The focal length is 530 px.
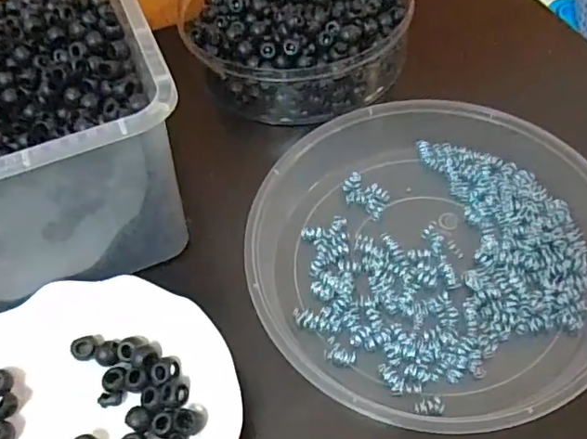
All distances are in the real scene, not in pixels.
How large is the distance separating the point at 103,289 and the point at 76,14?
8.42 inches

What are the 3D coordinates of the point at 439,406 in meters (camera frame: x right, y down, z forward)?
(0.081, 0.104, 0.287)

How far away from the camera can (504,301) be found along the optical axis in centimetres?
32.3

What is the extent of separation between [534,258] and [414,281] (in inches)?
3.19

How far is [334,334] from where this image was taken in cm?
31.9

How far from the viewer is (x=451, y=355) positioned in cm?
30.6

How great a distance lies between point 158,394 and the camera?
30.3cm

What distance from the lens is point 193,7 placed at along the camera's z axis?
500 millimetres

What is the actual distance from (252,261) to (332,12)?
0.24 meters

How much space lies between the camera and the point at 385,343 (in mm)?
315

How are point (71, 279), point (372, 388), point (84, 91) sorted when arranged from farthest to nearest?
point (84, 91), point (71, 279), point (372, 388)

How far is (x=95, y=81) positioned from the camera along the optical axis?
387mm

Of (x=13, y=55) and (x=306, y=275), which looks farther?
(x=13, y=55)

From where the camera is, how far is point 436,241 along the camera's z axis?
35.5 cm

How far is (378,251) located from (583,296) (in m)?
0.13

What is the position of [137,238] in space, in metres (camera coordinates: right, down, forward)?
(-0.101, 0.013, 0.353)

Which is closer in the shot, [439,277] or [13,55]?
[439,277]

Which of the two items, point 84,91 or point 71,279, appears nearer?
point 71,279

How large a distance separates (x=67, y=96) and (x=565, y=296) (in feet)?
1.19

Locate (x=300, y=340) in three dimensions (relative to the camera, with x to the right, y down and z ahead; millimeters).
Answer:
(5, 75, 326)

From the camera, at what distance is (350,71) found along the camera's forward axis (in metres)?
0.42

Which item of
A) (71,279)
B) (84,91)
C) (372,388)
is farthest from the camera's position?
(84,91)

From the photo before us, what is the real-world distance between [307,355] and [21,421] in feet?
0.56
